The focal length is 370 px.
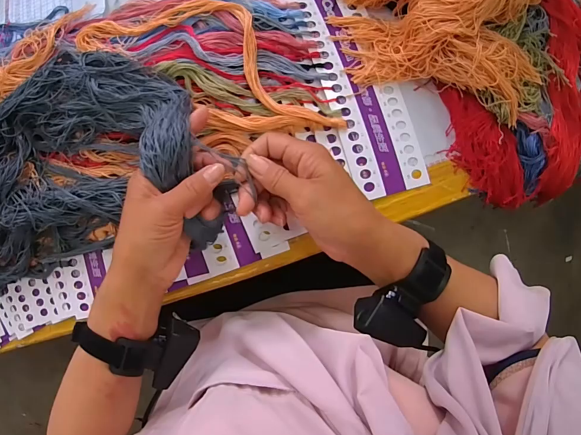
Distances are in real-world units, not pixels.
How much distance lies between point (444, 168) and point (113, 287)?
0.35m

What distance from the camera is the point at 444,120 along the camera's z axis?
0.38 meters

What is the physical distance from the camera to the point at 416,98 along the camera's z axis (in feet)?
1.23

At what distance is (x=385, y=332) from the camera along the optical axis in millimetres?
288

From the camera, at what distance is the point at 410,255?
28.5 centimetres

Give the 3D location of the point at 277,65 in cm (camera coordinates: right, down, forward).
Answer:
(-0.8, -15.7, 35.5)

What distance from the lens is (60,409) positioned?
0.806 feet

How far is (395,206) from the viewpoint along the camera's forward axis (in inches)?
14.55

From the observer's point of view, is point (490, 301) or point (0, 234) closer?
point (490, 301)

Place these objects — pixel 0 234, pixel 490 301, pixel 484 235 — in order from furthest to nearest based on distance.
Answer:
pixel 484 235 > pixel 0 234 > pixel 490 301

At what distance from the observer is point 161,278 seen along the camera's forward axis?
0.28 meters

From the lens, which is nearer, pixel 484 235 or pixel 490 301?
pixel 490 301

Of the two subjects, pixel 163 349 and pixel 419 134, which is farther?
pixel 419 134

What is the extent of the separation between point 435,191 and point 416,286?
0.430ft

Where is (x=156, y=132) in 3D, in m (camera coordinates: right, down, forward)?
(-0.108, -0.072, 0.282)

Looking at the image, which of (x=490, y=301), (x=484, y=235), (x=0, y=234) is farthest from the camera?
(x=484, y=235)

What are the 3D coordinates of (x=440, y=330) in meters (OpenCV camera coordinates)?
(0.137, 0.095, 0.293)

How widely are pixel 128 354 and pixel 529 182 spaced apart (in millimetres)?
458

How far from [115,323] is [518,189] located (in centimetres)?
43.3

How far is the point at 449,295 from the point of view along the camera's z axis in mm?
289

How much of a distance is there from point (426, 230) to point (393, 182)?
751mm

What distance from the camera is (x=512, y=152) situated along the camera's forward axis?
1.138 ft

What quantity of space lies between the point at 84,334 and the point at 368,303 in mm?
245
